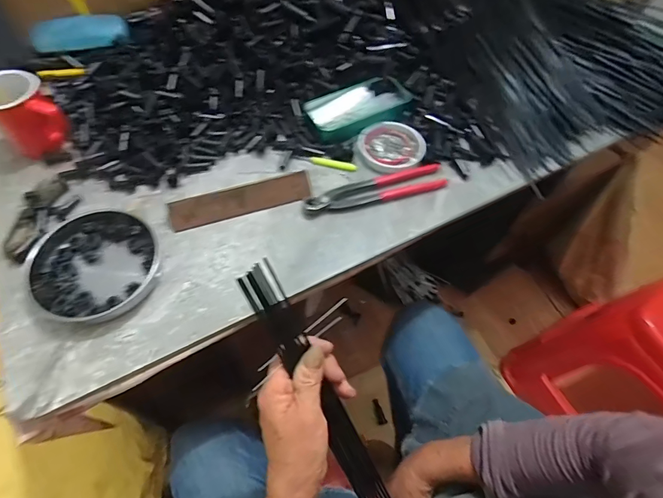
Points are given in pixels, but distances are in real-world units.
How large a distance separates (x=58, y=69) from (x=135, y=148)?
0.28m

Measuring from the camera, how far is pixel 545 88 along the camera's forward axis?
2.069 feet

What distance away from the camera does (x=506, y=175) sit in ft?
1.89

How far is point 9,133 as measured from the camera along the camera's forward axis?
0.51 m

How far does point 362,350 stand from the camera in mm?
1325

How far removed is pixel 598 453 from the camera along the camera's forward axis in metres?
0.36

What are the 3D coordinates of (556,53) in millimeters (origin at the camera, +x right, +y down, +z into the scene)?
(385, -335, 675)

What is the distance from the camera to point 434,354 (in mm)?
598

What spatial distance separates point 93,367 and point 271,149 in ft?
1.17

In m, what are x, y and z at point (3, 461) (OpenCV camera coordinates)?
(-0.596, 0.386, 0.693)

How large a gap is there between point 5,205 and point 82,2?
0.40 meters

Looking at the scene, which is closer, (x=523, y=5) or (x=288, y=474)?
(x=288, y=474)

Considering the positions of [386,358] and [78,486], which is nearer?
[386,358]

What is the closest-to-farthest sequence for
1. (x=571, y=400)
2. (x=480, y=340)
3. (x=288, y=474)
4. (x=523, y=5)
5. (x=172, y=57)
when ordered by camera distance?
1. (x=288, y=474)
2. (x=172, y=57)
3. (x=523, y=5)
4. (x=571, y=400)
5. (x=480, y=340)

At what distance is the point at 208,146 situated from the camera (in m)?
0.56

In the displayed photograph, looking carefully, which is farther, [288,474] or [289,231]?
[289,231]

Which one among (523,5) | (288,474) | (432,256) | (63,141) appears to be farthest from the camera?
(432,256)

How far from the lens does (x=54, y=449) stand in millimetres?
727

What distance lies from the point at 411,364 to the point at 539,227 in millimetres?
888

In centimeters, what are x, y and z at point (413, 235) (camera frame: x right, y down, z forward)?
(10.8, -1.8, 51.9)

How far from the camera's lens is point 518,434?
42.7cm

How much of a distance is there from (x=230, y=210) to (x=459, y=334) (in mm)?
422

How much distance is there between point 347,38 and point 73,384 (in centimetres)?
64.7
